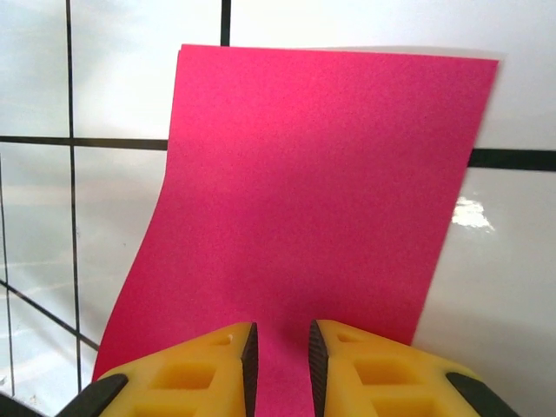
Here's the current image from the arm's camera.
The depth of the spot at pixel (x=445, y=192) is 7.3 centimetres.
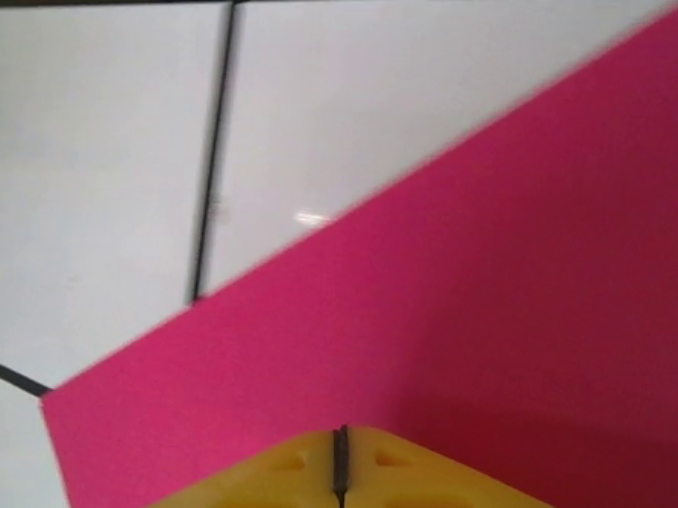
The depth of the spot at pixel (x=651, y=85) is 8.5 centimetres.
